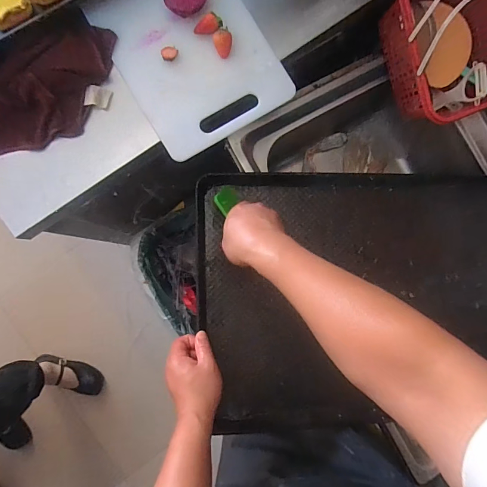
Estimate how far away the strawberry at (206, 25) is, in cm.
50.2
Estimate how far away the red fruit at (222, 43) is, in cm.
50.5
